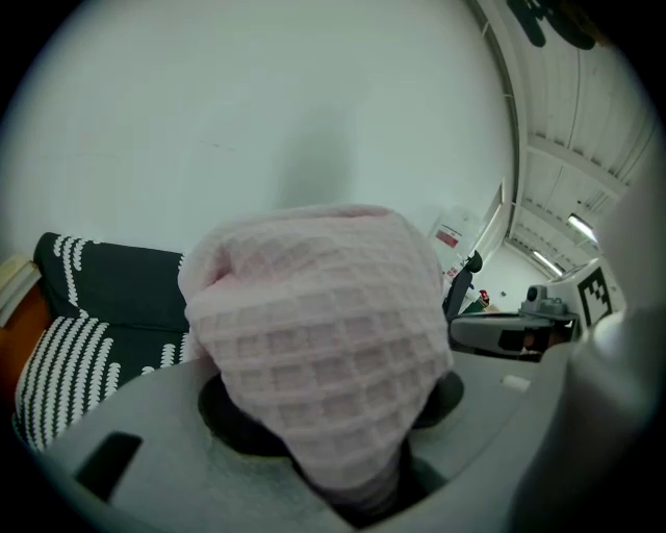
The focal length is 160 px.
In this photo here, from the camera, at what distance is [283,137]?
38.8 cm

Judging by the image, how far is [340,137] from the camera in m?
0.460

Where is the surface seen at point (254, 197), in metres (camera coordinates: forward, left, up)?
(0.452, 0.253, 0.215)

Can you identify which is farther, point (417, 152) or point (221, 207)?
point (417, 152)

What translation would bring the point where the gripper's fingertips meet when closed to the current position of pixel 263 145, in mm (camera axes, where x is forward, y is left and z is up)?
(266, 212, 405)

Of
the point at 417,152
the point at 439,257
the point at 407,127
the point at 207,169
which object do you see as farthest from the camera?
the point at 439,257

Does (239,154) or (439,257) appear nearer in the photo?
(239,154)

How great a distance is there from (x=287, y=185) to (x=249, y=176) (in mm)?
127

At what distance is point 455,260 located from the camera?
849 mm

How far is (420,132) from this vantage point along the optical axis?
554 mm

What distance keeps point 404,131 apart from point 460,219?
679 mm

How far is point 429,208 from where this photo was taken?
2.902 feet

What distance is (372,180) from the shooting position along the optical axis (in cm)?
61.3

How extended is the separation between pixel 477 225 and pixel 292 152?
1119mm

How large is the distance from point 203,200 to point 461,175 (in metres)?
1.444

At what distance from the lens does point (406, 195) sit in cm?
74.1

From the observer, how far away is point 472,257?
1071 millimetres

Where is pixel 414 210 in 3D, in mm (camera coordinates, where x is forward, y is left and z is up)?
(838, -478, 314)

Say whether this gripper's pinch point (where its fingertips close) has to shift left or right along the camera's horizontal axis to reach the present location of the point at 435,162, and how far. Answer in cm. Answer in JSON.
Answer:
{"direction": "right", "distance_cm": 55.6}

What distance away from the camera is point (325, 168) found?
1.654ft

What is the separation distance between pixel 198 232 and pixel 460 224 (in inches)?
52.77

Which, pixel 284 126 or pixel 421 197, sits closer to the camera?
pixel 284 126

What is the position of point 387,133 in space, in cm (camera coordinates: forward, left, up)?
(51.0, -22.0, 52.9)

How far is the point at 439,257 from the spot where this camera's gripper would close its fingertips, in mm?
1088

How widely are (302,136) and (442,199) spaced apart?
0.965 m

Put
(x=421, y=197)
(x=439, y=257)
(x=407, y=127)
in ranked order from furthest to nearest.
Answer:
(x=439, y=257)
(x=421, y=197)
(x=407, y=127)
